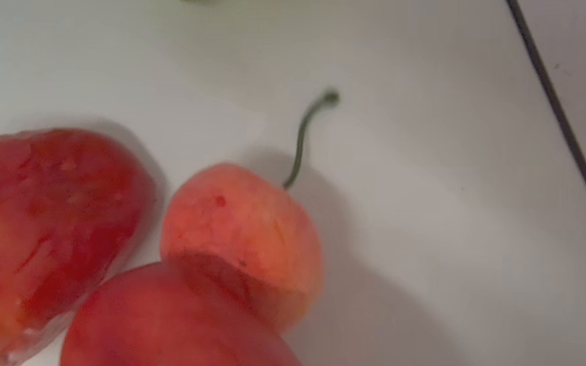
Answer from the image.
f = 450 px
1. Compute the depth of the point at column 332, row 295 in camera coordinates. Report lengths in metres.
about 0.13 m
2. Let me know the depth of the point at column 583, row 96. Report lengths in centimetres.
about 16 cm
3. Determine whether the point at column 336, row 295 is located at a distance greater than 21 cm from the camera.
no
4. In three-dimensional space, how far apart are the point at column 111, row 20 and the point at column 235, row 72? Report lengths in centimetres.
about 5 cm
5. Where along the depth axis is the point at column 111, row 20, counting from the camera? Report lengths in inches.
about 6 in
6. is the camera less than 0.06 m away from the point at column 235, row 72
no
